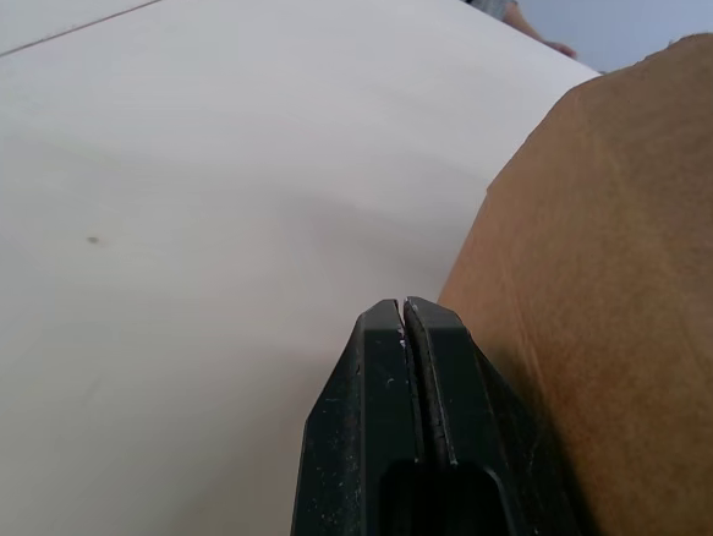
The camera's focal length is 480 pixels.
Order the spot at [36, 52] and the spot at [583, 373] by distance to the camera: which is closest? the spot at [583, 373]
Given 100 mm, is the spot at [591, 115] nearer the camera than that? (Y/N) Y
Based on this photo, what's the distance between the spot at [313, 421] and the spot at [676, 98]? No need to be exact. 67 mm
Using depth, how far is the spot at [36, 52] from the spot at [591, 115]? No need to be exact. 196 mm
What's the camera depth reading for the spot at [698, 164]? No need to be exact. 61 mm
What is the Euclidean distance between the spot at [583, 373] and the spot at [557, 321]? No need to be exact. 10 mm
